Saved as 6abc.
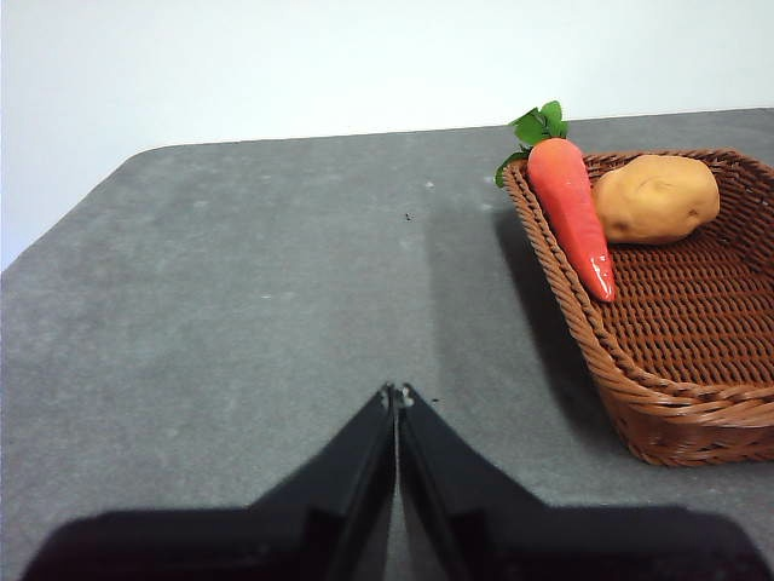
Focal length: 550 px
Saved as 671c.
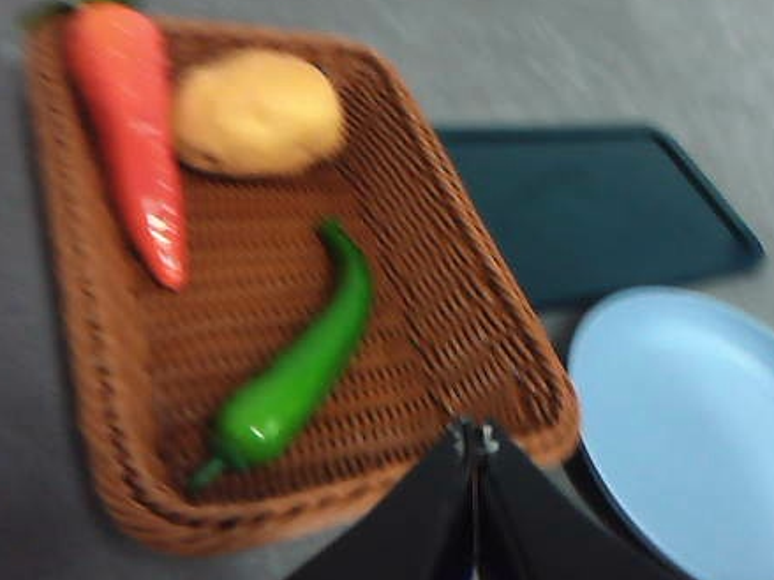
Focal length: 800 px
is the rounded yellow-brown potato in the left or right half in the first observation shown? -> right
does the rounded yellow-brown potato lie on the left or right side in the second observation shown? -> left
